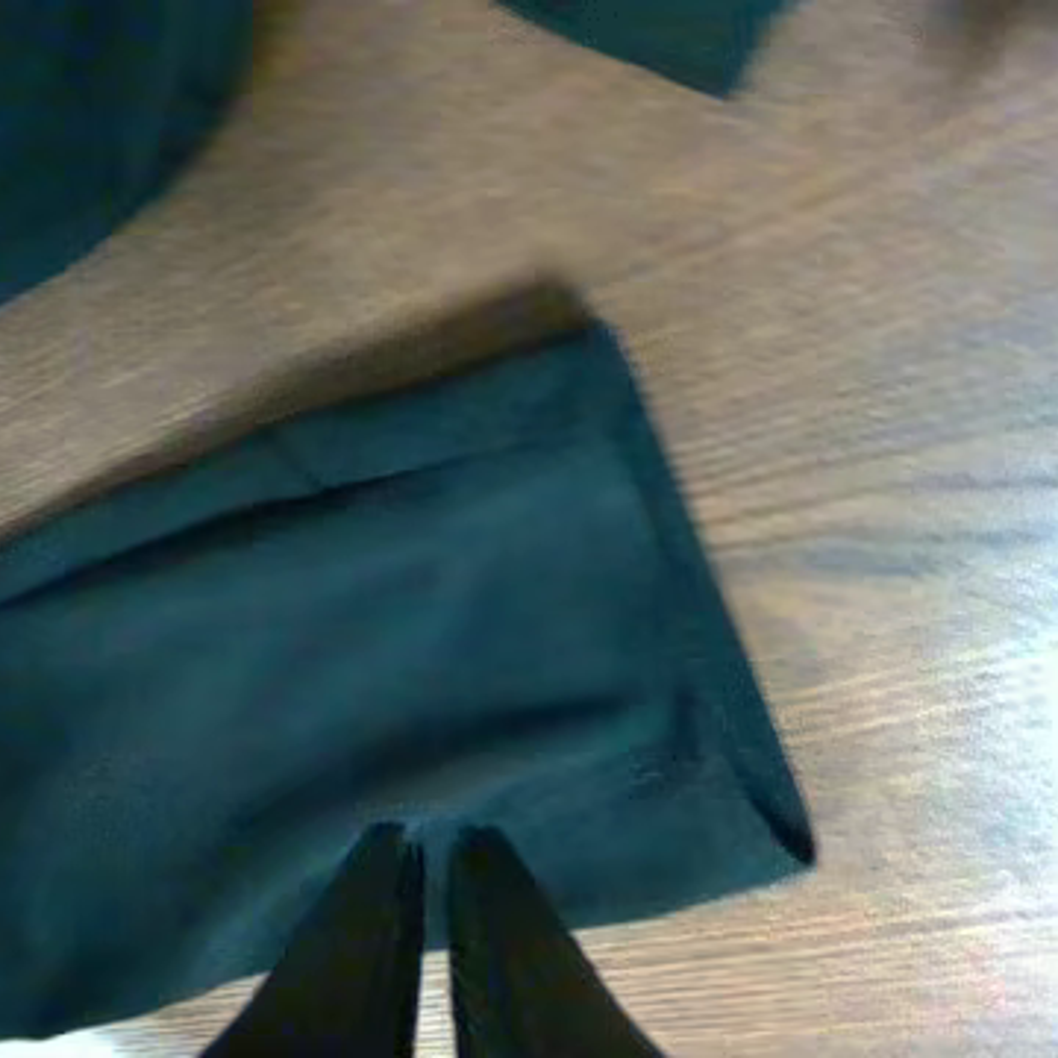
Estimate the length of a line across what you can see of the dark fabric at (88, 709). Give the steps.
True size ≈ 12.9 cm
Opposite edges: (35, 532), (176, 996)
Apparent size = √((176 − 35)² + (996 − 532)²) = 485 px
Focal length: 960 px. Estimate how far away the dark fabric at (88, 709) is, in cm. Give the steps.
Distance from the camera = focal length × true size ÷ apparent size = 960 × 12.9 ÷ 485 = 25.5 cm
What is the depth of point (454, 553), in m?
0.20
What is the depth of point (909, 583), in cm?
17.7
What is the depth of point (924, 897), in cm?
19.1
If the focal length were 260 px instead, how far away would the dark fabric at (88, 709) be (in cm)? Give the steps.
Distance from the camera = focal length × true size ÷ apparent size = 260 × 12.9 ÷ 485 = 6.9 cm
